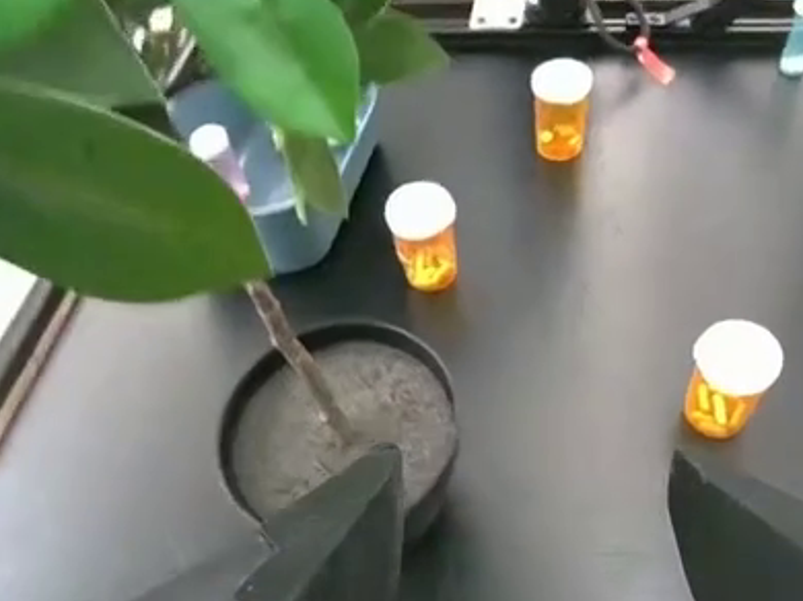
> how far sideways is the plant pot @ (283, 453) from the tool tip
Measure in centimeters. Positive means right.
-11.0
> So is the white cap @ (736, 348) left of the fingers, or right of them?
right
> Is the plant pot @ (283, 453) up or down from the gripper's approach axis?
down
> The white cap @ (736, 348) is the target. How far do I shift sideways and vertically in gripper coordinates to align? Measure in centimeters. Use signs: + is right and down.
(13.2, 6.7)
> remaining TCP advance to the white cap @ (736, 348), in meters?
0.255
